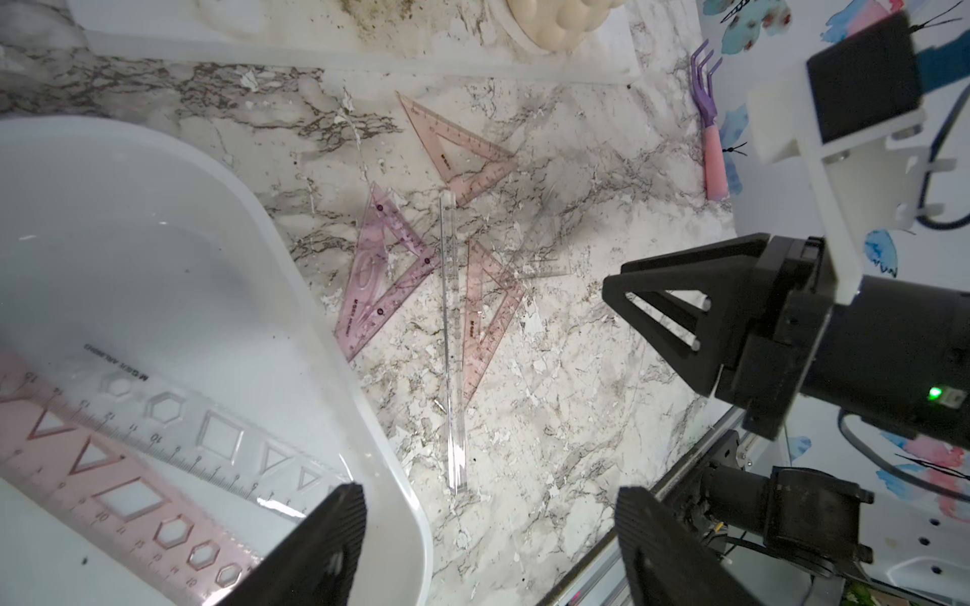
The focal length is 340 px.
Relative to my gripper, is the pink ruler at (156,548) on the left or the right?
left
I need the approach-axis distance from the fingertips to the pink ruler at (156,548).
35 millimeters
